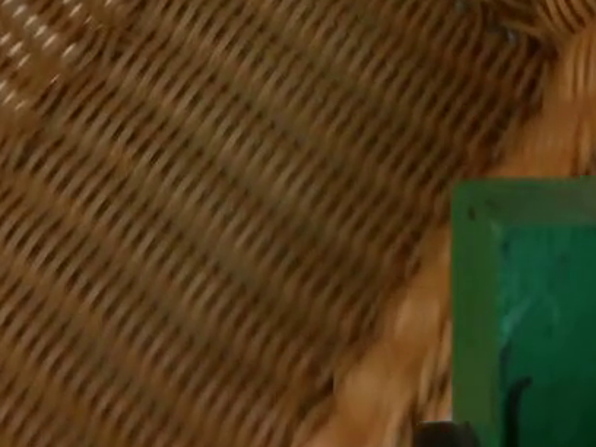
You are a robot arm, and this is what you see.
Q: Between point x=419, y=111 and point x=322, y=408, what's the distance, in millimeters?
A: 102
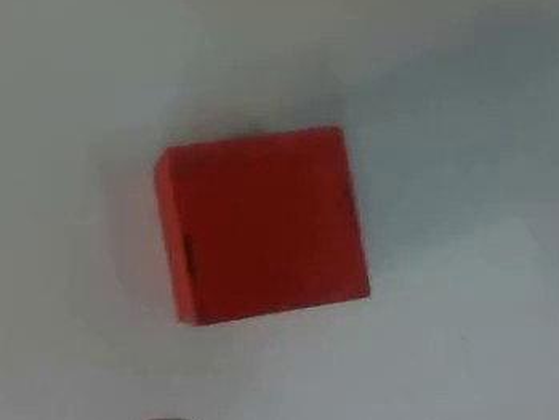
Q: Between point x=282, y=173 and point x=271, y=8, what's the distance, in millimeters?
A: 79
